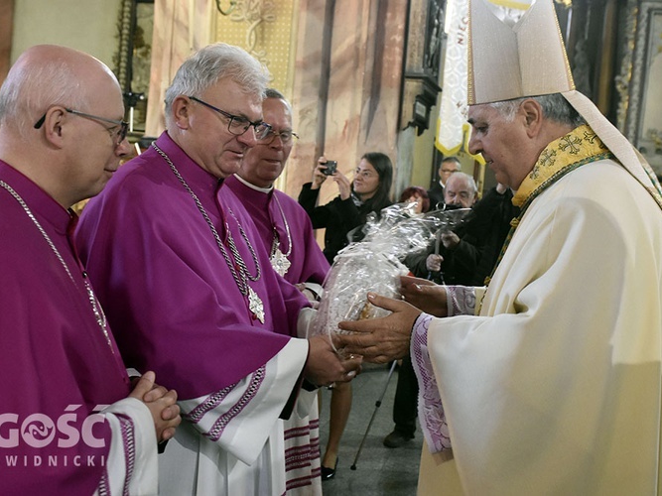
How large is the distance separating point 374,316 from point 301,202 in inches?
126

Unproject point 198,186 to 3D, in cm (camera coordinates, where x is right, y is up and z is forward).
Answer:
(-41, 19, 233)

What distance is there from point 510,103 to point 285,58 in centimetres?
540

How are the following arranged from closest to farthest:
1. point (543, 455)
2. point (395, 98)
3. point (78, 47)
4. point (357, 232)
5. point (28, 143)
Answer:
point (28, 143)
point (543, 455)
point (357, 232)
point (395, 98)
point (78, 47)

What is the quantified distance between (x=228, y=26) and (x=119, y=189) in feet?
18.1

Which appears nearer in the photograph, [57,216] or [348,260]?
[57,216]

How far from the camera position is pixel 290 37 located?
24.0 ft

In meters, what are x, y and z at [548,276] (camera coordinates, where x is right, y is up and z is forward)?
(0.56, -0.07, 1.93)

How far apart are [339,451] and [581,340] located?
3411 millimetres

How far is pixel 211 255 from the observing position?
220cm

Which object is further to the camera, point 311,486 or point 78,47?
point 78,47

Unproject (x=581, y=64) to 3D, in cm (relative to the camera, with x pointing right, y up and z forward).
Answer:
(439, 321, 1323)

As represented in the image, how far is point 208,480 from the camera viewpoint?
2165mm

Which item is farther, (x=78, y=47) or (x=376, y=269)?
(x=78, y=47)

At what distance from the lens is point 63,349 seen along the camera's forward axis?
4.89ft

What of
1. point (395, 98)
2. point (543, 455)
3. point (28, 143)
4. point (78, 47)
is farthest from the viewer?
point (78, 47)

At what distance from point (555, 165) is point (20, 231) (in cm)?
140

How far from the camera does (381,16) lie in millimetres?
7571

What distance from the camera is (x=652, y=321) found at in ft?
6.18

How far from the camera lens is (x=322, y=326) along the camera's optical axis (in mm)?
2275

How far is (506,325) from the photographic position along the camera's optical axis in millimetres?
1944

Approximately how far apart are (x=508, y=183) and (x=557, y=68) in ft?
1.17

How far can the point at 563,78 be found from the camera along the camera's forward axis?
7.10 ft
